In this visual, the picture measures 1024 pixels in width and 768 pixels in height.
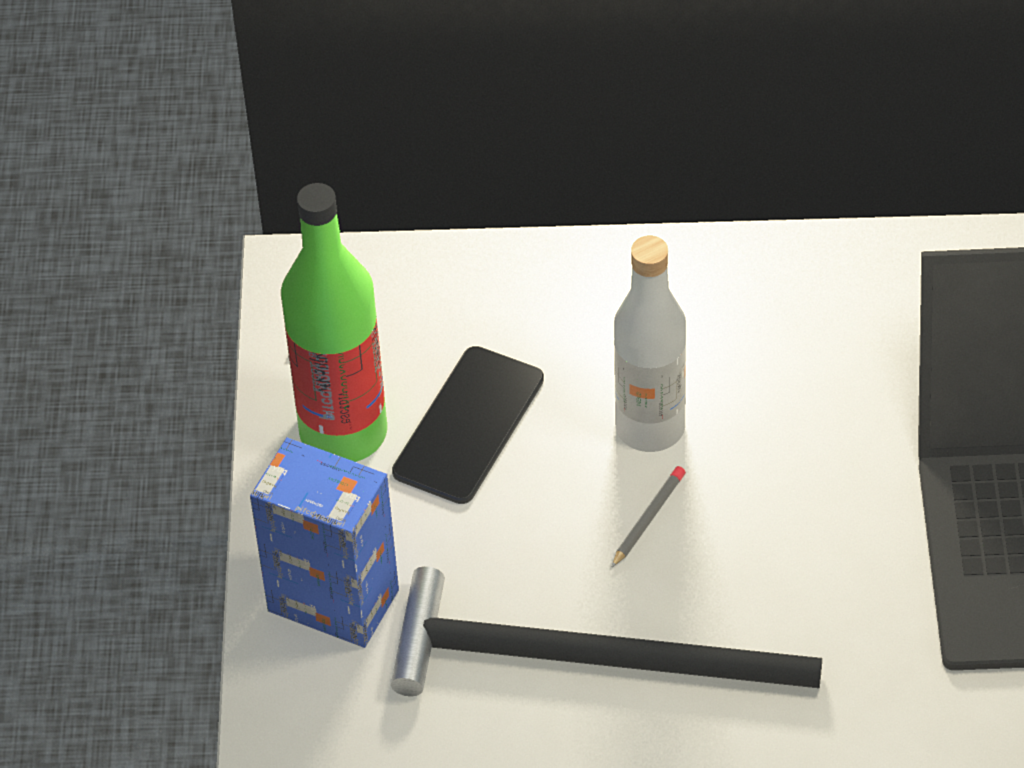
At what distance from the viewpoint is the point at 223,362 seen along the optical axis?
406.8 centimetres

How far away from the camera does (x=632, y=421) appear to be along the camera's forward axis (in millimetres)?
2984

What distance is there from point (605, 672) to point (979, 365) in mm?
404

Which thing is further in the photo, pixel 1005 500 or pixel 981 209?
pixel 981 209

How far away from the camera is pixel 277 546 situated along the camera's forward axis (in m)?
2.835

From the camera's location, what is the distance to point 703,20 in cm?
325.5

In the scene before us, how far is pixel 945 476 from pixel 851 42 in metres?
0.503

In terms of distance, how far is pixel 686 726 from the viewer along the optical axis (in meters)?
2.841

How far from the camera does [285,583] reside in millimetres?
2874

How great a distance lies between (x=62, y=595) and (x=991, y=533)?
51.14 inches

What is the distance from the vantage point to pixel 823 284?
3118 millimetres

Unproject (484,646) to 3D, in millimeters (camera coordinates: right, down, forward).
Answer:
(-22, 212, 2873)

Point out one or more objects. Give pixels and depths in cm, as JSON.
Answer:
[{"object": "bottle", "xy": [332, 337], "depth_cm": 287.9}, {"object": "box", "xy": [325, 541], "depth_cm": 279.6}]

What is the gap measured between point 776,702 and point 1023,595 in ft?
0.737

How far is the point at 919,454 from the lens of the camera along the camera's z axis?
2981 millimetres

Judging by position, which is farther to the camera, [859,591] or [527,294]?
[527,294]

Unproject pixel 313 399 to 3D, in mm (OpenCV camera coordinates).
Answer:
(-165, 13, 2951)

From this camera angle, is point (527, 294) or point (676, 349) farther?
point (527, 294)
